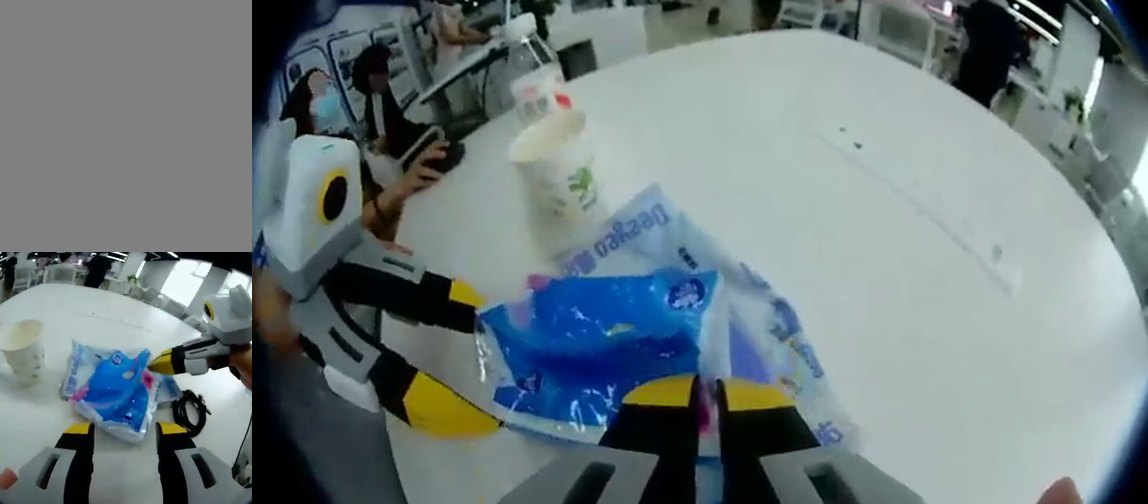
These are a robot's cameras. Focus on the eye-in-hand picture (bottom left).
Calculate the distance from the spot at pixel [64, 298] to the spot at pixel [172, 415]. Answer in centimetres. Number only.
58.8
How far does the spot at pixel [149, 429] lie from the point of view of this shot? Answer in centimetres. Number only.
17.1
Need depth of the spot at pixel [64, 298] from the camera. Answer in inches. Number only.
14.9
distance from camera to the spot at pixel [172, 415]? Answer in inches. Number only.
8.1
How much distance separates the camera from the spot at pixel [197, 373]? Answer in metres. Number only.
0.134
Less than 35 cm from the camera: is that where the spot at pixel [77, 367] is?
Yes
